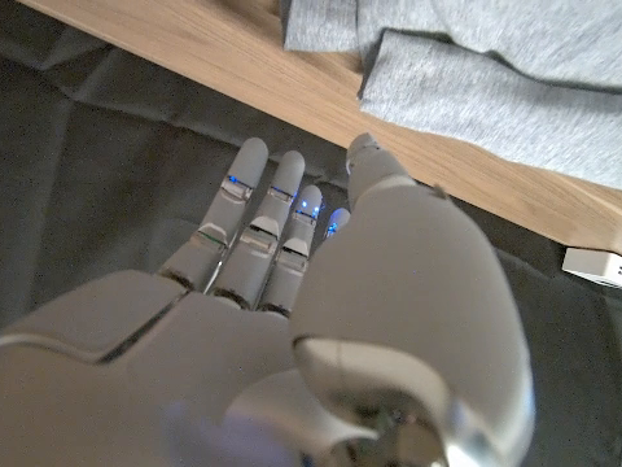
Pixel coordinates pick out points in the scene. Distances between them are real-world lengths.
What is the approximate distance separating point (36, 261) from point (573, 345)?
91.4cm

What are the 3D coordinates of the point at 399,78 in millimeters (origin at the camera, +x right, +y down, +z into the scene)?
(52, -84, 173)

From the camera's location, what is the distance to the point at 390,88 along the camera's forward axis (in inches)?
7.08

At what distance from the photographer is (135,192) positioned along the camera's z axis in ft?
1.018

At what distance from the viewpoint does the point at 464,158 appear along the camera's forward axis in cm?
32.5

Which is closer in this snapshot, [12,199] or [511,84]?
[511,84]

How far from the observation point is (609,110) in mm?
159

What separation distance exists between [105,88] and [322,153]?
0.252m

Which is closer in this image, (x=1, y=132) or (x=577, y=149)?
(x=577, y=149)

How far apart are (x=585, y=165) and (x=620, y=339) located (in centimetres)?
77.7

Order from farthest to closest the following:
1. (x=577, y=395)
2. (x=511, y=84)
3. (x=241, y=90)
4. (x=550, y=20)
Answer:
(x=577, y=395) → (x=241, y=90) → (x=511, y=84) → (x=550, y=20)

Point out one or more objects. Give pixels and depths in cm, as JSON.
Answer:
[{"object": "power strip", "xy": [609, 270], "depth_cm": 54.2}, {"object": "shorts", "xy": [538, 90], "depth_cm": 16.3}]

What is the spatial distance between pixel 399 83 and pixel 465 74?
0.034 metres

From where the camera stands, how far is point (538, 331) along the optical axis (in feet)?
1.884

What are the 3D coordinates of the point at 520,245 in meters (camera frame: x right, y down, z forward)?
(0.381, 0.022, 0.542)

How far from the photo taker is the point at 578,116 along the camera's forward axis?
0.161 meters

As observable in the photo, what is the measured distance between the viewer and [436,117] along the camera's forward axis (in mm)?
182

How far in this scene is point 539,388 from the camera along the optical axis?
1.918ft
